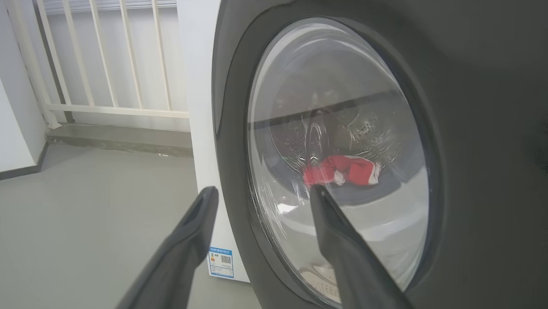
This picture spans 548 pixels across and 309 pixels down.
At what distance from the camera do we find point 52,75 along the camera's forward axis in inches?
45.69

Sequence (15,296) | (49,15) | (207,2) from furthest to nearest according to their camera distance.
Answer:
(49,15) → (15,296) → (207,2)

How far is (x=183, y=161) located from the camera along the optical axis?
4.134 feet

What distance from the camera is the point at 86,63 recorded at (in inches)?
44.07

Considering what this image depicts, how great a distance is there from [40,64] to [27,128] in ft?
1.170

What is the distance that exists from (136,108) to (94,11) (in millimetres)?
469

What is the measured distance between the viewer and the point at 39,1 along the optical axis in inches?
38.79

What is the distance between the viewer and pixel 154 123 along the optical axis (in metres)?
1.272

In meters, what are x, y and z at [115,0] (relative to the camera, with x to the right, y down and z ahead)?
(-0.693, -0.678, 0.962)

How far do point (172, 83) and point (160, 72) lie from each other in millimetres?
76

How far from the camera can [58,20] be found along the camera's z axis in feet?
3.381

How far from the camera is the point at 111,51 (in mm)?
1075

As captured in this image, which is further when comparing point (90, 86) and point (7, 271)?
point (90, 86)

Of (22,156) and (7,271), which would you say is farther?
(22,156)

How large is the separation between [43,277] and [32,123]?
0.936 metres

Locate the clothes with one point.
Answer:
[340,168]

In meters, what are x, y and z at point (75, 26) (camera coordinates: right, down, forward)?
(-0.949, -0.616, 1.035)

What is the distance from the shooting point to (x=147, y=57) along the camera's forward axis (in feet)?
3.509
